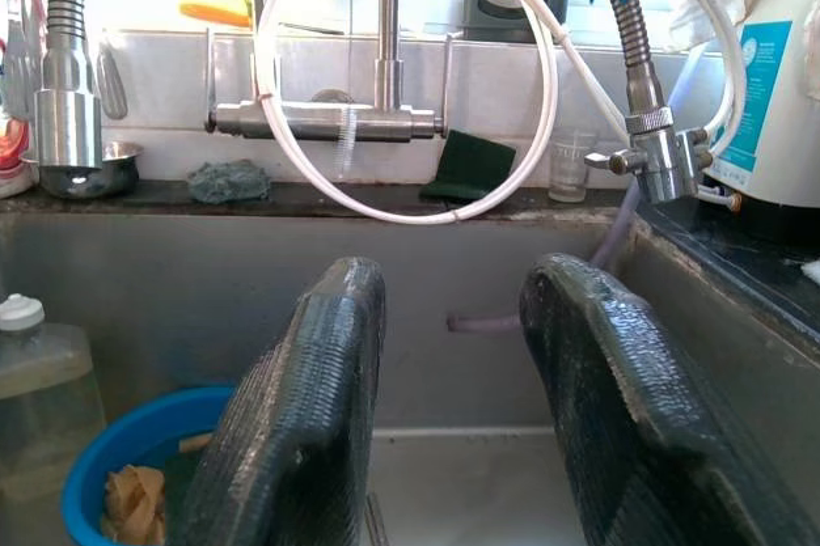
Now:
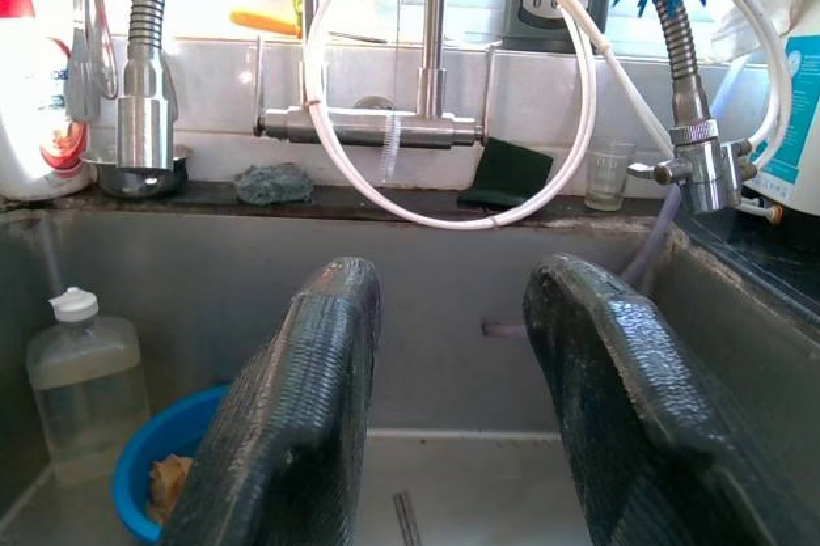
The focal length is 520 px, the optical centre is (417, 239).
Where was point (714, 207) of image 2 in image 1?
[671, 196]
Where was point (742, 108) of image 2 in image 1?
[701, 97]
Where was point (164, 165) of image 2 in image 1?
[92, 163]
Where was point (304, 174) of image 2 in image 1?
[261, 171]
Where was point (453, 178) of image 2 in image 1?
[416, 172]
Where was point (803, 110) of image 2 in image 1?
[759, 98]
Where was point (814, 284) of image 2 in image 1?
[771, 272]
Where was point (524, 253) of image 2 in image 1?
[488, 247]
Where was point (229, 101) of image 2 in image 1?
[180, 96]
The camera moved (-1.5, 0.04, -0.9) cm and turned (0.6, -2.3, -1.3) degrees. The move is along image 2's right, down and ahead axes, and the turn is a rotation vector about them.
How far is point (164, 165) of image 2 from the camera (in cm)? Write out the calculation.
Same point in image 1: (92, 163)
Lens distortion: small
With the camera's turn undone = (92, 163) rotated by (-0.6, 2.3, 1.3) degrees = (122, 163)
Disparity in x = 122 - 164 = -42 px
Pixels from centre = 122 - 417 = -295 px
Depth = (focal length * move right - pixels from centre * move ahead) / disparity = (520 * (-1.5) - (-295) * (-0.9)) / (-42) = (-780 - 265.5) / (-42) = -1045.5 / (-42) = 24.9 cm
